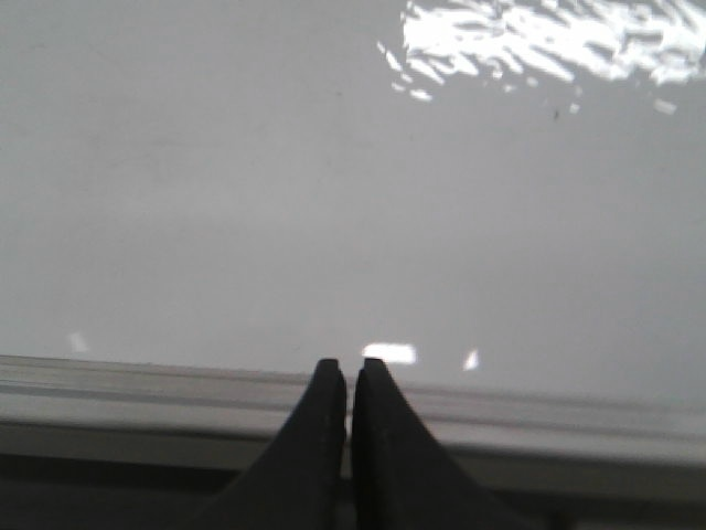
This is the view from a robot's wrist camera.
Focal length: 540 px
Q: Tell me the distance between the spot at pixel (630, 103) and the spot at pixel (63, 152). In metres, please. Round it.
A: Roughly 0.20 m in a straight line.
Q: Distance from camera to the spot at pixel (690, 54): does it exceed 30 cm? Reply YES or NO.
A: NO
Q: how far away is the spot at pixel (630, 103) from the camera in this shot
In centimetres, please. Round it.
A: About 20 cm from the camera.
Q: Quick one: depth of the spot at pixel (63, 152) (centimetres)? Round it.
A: 19 cm from the camera.
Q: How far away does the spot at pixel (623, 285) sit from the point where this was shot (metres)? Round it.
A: Maybe 0.19 m.
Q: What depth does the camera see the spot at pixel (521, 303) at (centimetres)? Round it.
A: About 19 cm from the camera.
